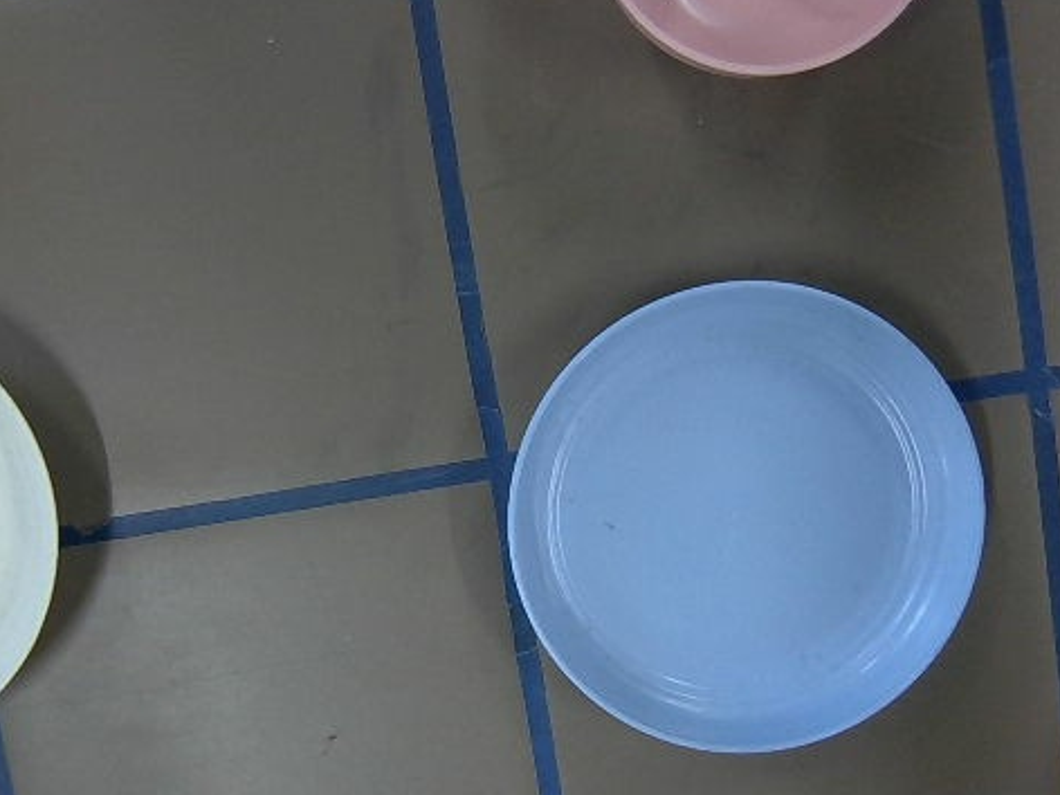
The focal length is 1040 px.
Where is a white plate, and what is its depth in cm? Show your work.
Position in the image: (746, 506)
Edge pixels: (641, 728), (853, 304)
Apparent size = sqrt((853 - 641)^2 + (728 - 304)^2) = 474 px
Real size: about 20.1 cm
Depth = focal length * real size / apparent size = 1040 * 20.1 / 474 = 44.1 cm
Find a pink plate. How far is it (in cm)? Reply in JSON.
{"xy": [730, 1], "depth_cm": 43.6}
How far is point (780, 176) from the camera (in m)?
0.452
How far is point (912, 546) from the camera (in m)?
0.456
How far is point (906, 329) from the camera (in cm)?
45.7
